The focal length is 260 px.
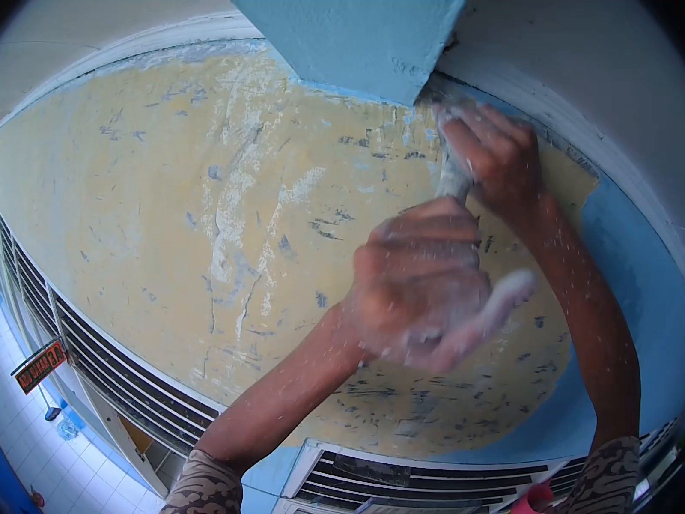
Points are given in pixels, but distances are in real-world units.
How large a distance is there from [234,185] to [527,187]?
309mm

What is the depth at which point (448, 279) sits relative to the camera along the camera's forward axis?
0.11m

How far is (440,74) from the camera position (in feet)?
0.73

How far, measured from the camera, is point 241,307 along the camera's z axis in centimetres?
34.2

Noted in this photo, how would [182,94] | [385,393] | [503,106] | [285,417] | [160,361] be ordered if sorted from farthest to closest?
1. [160,361]
2. [385,393]
3. [182,94]
4. [503,106]
5. [285,417]

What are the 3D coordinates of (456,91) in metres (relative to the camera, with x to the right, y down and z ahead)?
(0.127, -0.183, 0.229)

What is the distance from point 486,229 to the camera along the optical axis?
270mm

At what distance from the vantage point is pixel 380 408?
0.37 meters

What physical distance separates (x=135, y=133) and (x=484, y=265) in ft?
1.76

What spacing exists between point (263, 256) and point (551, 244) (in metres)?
0.32

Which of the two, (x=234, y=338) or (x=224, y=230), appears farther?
(x=234, y=338)

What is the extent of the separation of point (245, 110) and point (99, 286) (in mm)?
496

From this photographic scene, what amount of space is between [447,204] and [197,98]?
0.33 metres

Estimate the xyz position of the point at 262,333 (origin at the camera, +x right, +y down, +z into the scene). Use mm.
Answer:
(-113, 109, 351)

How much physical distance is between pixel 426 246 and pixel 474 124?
0.13m

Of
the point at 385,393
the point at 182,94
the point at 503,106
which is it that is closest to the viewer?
the point at 503,106

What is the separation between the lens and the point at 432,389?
1.136ft

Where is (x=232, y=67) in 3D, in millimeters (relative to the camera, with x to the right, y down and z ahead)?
(-135, -242, 246)

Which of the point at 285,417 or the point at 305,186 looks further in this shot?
the point at 305,186

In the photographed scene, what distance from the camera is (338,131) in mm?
262

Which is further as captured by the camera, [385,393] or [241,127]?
[385,393]

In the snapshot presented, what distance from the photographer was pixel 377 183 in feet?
0.90

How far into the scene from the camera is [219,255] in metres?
0.32
